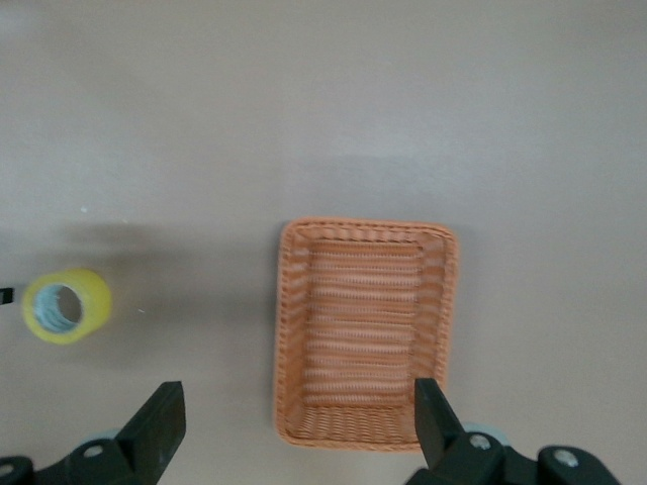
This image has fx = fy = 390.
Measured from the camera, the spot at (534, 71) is 55.8 centimeters away.
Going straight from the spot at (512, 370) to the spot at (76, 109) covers 78.1 centimeters.
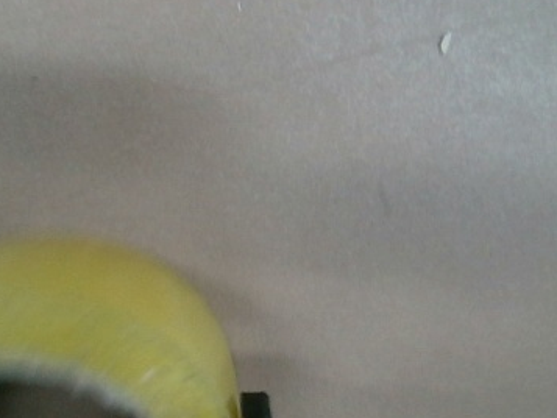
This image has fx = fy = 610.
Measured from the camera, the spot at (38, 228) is 15.1 centimeters away.
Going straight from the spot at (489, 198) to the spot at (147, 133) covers 9.2 centimeters.
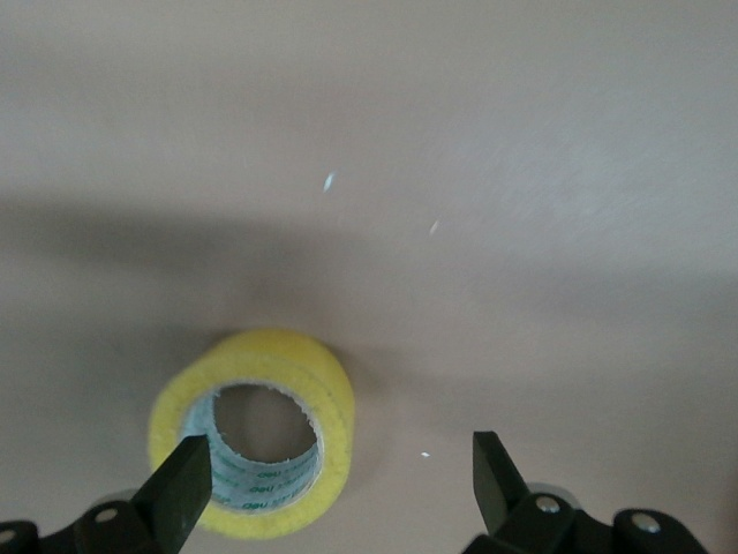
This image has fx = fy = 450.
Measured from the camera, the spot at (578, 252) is 25.8 centimeters away.
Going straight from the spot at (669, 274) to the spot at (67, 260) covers 35.8 centimeters.
